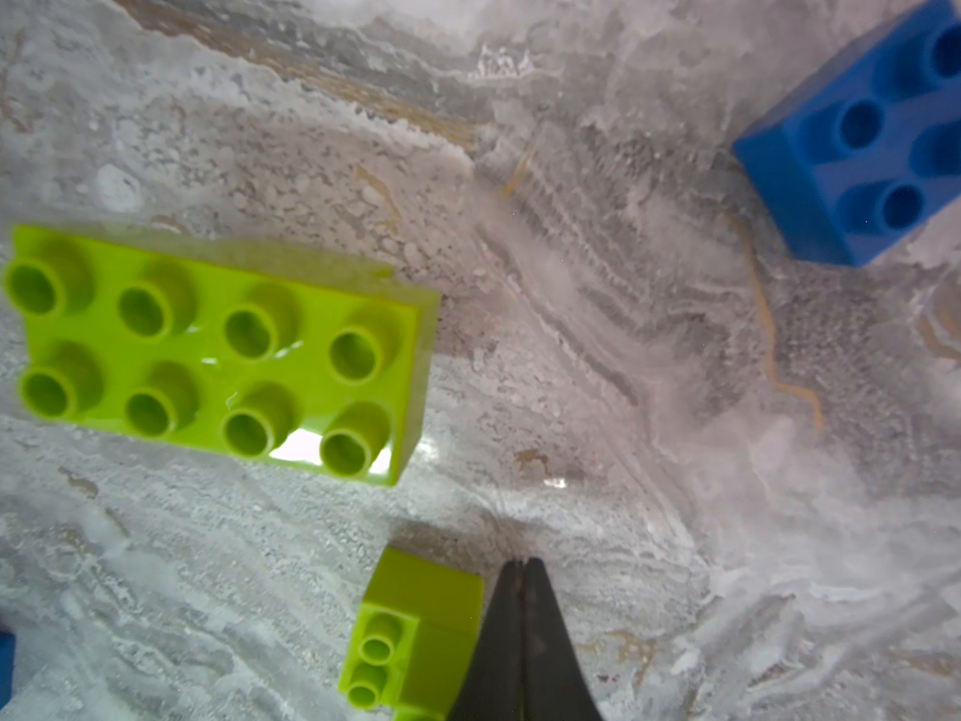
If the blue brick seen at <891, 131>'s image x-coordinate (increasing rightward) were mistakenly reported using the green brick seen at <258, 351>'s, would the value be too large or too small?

Too small

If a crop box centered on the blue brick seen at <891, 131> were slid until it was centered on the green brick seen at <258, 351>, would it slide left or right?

Left

